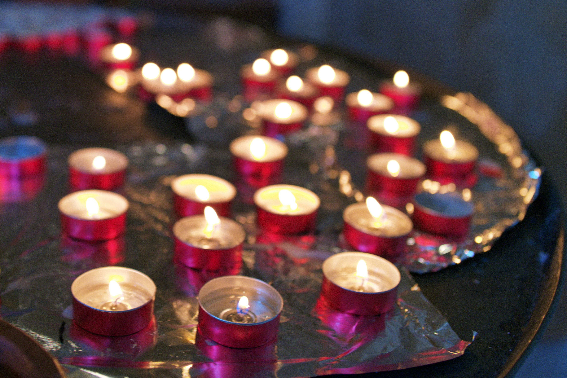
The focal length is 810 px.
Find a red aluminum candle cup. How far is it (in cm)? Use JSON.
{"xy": [243, 318], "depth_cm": 37.1}
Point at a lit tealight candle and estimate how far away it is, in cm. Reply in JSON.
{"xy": [113, 300], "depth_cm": 37.3}
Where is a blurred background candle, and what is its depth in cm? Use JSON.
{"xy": [376, 228], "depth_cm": 45.6}
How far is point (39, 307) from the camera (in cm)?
36.4
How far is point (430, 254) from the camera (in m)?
0.431
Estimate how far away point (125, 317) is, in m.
0.346
